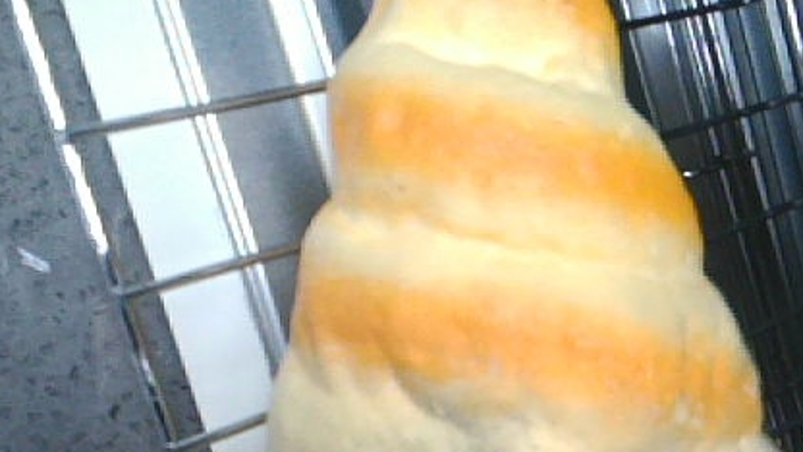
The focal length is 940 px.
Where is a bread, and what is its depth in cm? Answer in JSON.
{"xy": [500, 252], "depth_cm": 11.8}
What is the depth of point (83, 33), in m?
0.163
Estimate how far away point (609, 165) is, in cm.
12.5
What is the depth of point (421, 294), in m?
0.115
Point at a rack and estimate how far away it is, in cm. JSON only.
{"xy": [769, 155], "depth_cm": 28.8}
